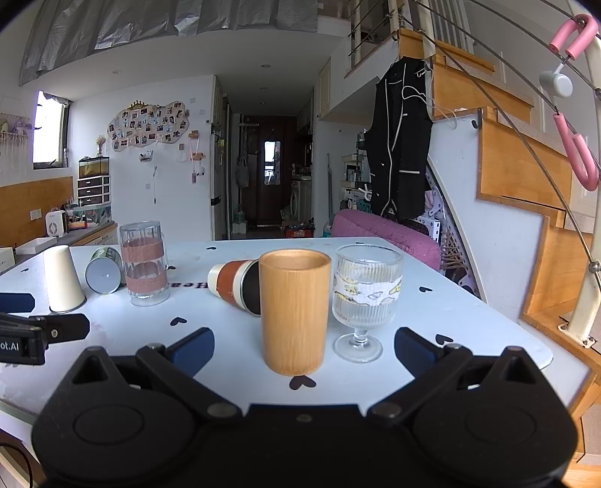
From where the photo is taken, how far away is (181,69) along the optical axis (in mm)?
1877

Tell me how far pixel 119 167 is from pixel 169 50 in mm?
1325

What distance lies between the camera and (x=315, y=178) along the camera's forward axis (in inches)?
105.78

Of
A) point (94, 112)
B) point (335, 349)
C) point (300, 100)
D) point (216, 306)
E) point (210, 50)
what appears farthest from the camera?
point (300, 100)

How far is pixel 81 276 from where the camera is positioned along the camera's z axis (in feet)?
1.598

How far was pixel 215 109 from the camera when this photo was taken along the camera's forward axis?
7.761 ft

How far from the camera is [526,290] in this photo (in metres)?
0.482

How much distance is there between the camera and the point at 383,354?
1.013 ft

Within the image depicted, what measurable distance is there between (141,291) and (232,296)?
16.0 cm

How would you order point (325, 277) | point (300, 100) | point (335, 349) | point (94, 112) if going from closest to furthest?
point (325, 277) → point (335, 349) → point (94, 112) → point (300, 100)

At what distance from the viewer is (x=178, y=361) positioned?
9.4 cm

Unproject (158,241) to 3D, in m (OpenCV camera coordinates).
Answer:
(-0.234, -0.030, 0.398)

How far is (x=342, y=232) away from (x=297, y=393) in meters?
1.066

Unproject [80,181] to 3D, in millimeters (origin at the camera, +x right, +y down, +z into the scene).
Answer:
(-2269, -796, 2027)

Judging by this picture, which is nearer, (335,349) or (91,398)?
(91,398)

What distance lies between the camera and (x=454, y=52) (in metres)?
0.878

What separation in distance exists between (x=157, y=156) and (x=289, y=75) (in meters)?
1.509

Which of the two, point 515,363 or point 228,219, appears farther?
point 228,219

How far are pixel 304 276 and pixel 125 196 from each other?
2.875 metres

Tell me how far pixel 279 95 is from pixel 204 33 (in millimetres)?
1769

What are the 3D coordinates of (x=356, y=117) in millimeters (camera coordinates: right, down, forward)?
(420, -1214, 2129)

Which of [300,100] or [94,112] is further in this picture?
[300,100]

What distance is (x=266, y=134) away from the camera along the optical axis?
4.276 meters
